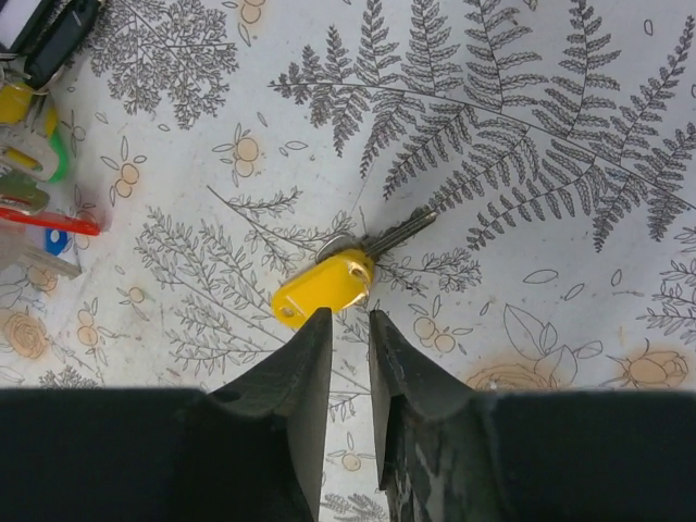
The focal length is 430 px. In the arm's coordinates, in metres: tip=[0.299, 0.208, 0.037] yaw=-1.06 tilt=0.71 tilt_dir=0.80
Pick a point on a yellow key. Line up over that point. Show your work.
Yellow key: pixel (339, 282)
Where the gripper would land: (364, 301)
Error right in the picture ~ -0.009 m
Error up in the picture ~ 0.008 m
Picture right, in the arm's axes = (cos(yaw), sin(yaw)) = (cos(-1.06), sin(-1.06)) = (0.489, -0.872)
Picture up, in the arm's axes = (-sin(yaw), cos(yaw)) = (0.872, 0.489)
Move = error right * picture right + error up * picture up = -0.009 * (0.489, -0.872) + 0.008 * (0.872, 0.489) = (0.003, 0.012) m
Target = tip + move = (0.299, 0.208) + (0.003, 0.012) = (0.302, 0.220) m
Length of the move = sqrt(0.003**2 + 0.012**2) = 0.012 m
Lined up before moving (within 0.02 m)? 0.012 < 0.02, so yes
